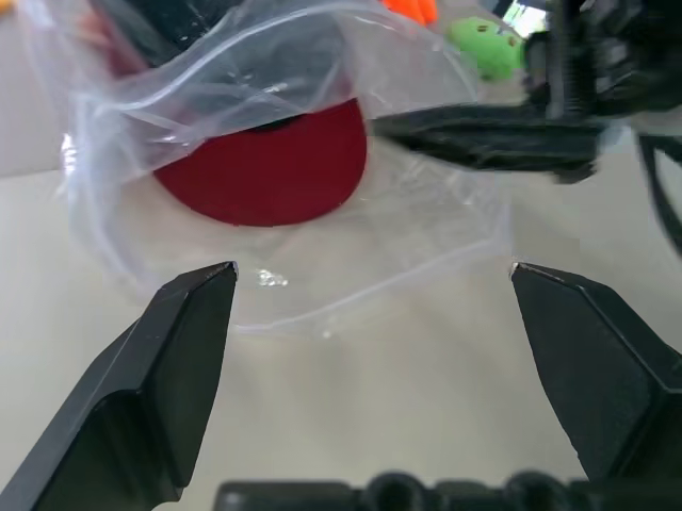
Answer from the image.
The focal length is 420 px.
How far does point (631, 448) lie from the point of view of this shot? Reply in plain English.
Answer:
Point (631, 448) appears at a camera distance of 6.3cm.
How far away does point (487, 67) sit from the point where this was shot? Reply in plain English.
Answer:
The range from the camera to point (487, 67) is 40.8cm.
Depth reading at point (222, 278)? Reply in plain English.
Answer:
The camera's distance to point (222, 278) comes out to 9.0cm.
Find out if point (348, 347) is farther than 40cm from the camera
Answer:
No.
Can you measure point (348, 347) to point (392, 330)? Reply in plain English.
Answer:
Straight-line distance, point (348, 347) to point (392, 330): 2.7cm.
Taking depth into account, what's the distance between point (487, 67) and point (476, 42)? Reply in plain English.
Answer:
The distance separating point (487, 67) and point (476, 42) is roughly 2.6cm.
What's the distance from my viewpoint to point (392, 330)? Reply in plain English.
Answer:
The estimated depth of point (392, 330) from the camera is 22.1cm.
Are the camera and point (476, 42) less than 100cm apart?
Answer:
Yes.
